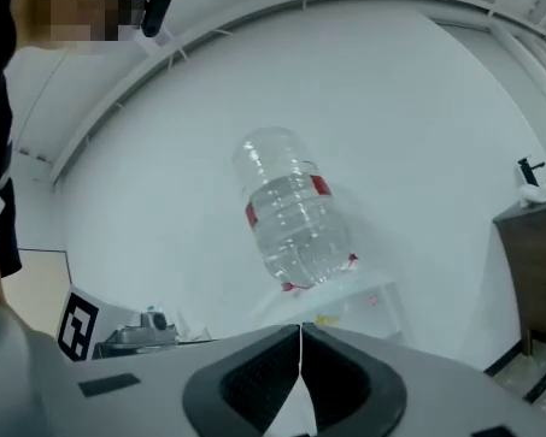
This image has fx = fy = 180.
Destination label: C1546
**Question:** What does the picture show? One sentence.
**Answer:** A tilted wrist-camera view shows a large clear water jug in front of a white wall, with the gripper's dark fingers at the bottom.

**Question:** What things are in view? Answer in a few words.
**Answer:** Large water jug, gripper, black-and-white marker, pump bottle, white wall

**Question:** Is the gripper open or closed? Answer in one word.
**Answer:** Closed

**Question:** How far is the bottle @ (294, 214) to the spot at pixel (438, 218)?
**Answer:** Roughly 57.8 cm

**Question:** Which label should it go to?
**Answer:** It should go to C1546.

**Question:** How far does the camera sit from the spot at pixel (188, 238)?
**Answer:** Roughly 79.8 cm

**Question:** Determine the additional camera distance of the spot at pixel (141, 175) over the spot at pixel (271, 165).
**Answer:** Roughly 52.4 cm

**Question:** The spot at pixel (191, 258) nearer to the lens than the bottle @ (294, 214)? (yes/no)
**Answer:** No

